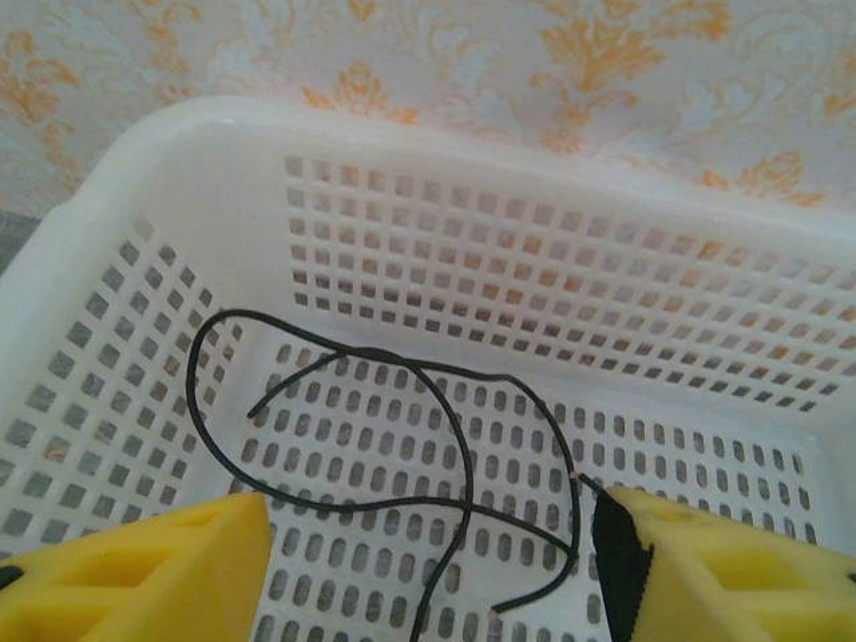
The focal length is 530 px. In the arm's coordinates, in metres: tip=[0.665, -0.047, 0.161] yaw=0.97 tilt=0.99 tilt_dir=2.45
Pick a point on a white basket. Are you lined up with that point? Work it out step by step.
White basket: pixel (678, 317)
Spot straight below the gripper: (386, 579)
Error right in the image ≈ 0.116 m
Error up in the image ≈ 0.096 m
Image right, in the arm's axes = (cos(yaw), sin(yaw)) = (cos(0.97), sin(0.97)) = (0.565, 0.825)
Image up, in the arm's axes = (-sin(yaw), cos(yaw)) = (-0.825, 0.565)
Move = error right × image right + error up × image up = 0.116 × (0.565, 0.825) + 0.096 × (-0.825, 0.565) = (-0.014, 0.150) m
Target = tip + move = (0.665, -0.047) + (-0.014, 0.150) = (0.651, 0.103) m
Distance to move = √((-0.014)² + 0.150²) = 0.151 m
Lined up (within 0.02 m)? 0.151 ≥ 0.02, so no
